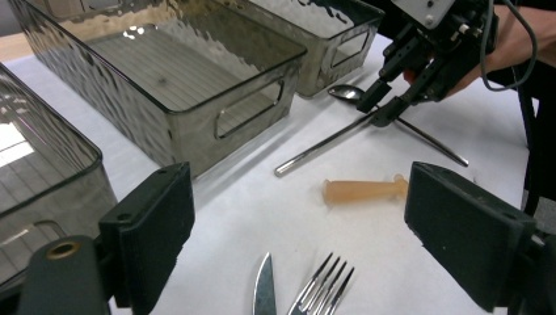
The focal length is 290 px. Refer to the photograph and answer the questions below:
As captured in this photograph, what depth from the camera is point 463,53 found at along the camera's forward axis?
250 millimetres

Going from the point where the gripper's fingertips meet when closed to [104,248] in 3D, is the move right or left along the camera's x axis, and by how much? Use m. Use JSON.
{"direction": "left", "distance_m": 0.049}

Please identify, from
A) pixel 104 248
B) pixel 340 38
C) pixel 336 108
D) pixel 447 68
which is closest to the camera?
pixel 104 248

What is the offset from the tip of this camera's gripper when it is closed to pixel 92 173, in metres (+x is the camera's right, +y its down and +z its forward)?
(-0.103, 0.001, 0.029)

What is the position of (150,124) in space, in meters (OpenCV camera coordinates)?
(-0.093, -0.025, 0.207)

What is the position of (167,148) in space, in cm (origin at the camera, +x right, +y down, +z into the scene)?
(-8.1, -0.6, 21.0)

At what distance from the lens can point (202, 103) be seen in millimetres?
188

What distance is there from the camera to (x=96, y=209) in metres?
0.16

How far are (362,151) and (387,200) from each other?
6.1cm

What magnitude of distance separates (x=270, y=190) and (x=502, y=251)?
19.0 cm

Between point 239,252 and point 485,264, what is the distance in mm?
162

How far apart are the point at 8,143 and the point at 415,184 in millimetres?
296

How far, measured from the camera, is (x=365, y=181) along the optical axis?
0.25 metres

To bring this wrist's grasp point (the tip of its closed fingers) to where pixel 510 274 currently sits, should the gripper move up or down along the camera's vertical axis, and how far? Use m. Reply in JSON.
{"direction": "down", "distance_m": 0.019}

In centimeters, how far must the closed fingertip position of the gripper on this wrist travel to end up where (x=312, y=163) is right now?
16.3

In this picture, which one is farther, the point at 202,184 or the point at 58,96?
the point at 58,96

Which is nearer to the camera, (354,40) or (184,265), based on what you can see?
(184,265)

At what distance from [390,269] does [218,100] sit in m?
0.18

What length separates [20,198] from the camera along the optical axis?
0.20 m

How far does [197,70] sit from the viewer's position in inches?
13.54

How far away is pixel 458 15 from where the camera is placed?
0.24 meters

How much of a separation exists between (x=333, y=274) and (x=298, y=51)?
7.80 inches

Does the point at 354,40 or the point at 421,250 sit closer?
the point at 421,250

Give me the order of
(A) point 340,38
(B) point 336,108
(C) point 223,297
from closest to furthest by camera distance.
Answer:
(C) point 223,297
(A) point 340,38
(B) point 336,108

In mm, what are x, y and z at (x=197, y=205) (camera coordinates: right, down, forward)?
(-63, 37, 223)

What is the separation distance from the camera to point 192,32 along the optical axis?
0.36 metres

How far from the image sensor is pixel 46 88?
0.925 ft
